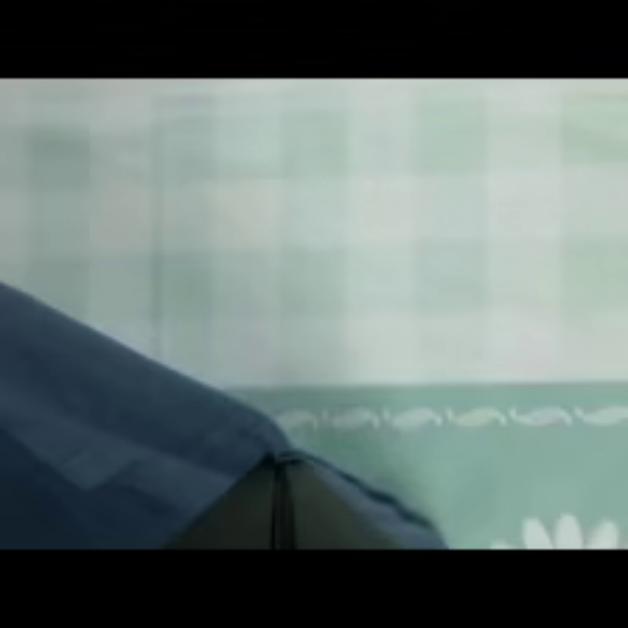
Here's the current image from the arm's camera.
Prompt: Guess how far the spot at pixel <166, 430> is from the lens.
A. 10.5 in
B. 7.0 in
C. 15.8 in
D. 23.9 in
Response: C. 15.8 in

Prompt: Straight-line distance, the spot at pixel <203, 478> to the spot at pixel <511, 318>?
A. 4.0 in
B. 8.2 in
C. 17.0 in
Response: B. 8.2 in

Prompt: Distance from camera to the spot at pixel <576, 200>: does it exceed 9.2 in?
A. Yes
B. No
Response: A. Yes

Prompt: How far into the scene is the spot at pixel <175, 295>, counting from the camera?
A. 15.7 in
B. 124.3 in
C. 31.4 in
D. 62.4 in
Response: A. 15.7 in

